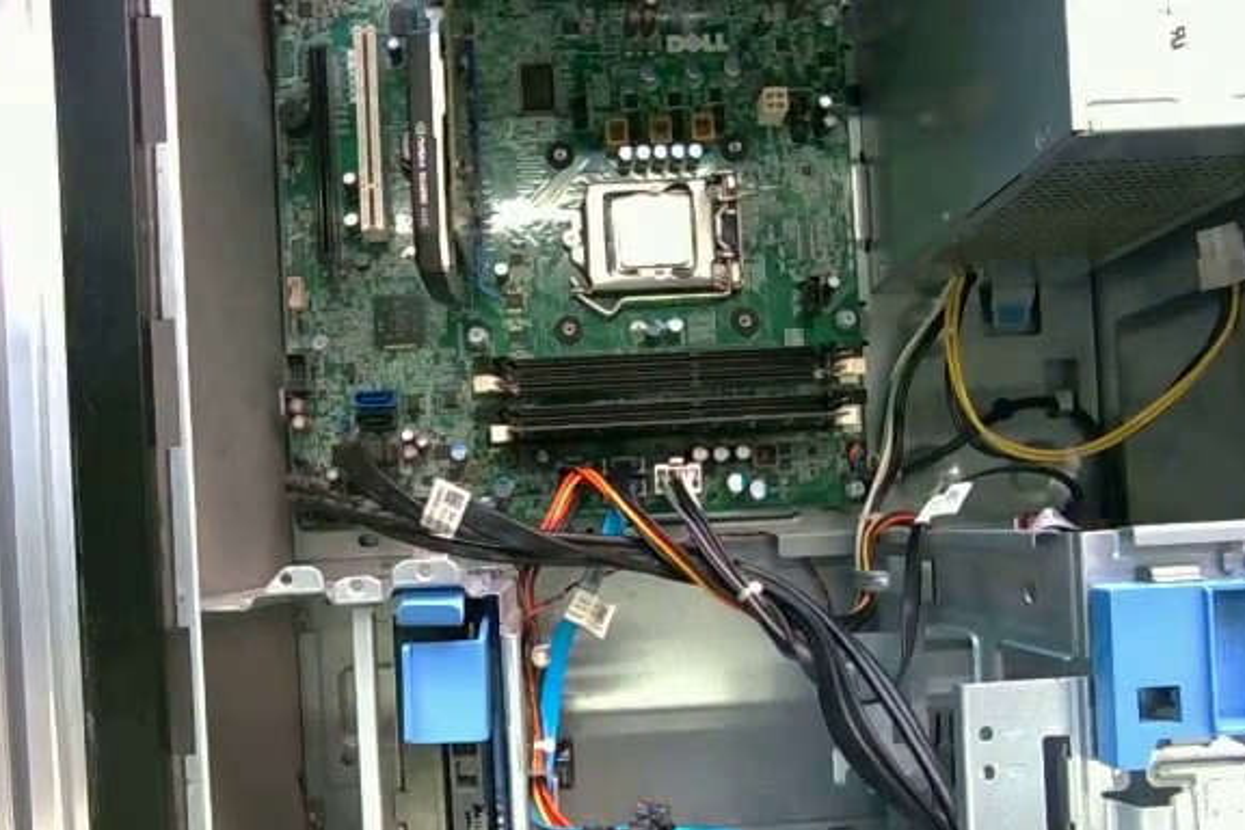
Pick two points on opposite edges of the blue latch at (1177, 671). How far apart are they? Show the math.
Real span ≈ 3.9 cm
Endpoints: (1174, 583), (1180, 739)
Apparent span = √((1180 − 1174)² + (739 − 583)²) = 156 px
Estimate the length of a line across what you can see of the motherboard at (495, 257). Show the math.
Real span ≈ 24.5 cm
Endpoints: (285, 261), (857, 251)
Apparent span = √((857 − 285)² + (261 − 251)²) = 572 px
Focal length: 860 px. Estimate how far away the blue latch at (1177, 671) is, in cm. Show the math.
Distance = focal length × real span ÷ apparent span = 860 × 3.9 ÷ 156 = 21.5 cm
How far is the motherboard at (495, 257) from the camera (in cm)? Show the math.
Distance = focal length × real span ÷ apparent span = 860 × 24.5 ÷ 572 = 36.8 cm
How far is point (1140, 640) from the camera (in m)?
0.21
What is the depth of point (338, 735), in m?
0.38
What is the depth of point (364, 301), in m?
0.36
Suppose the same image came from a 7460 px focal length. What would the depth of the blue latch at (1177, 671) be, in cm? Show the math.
Distance = focal length × real span ÷ apparent span = 7460 × 3.9 ÷ 156 = 186.5 cm
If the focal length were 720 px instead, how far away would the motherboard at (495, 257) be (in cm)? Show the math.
Distance = focal length × real span ÷ apparent span = 720 × 24.5 ÷ 572 = 30.8 cm
